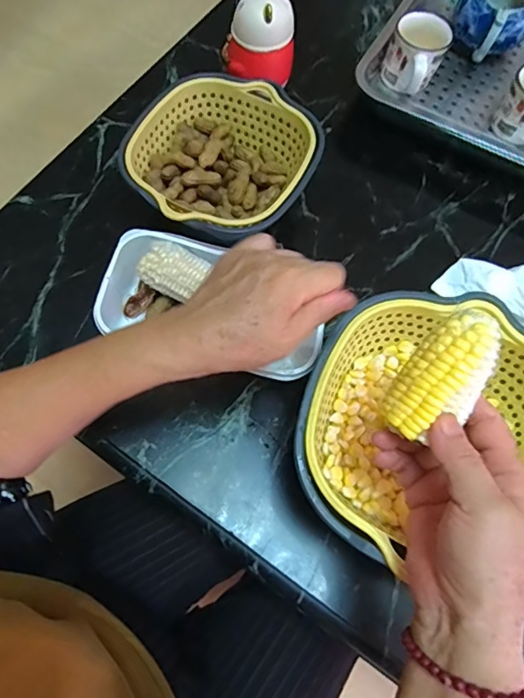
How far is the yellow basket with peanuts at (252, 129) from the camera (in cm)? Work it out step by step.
Edges: (154, 101), (289, 209)
Actual span ~ 16.9 cm
Span in pixels = sqrt((289 - 154)**2 + (209 - 101)**2) = 173 px
Focal length ~ 480 px
Depth = focal length * actual span / span in pixels = 480 * 16.9 / 173 = 46.9 cm
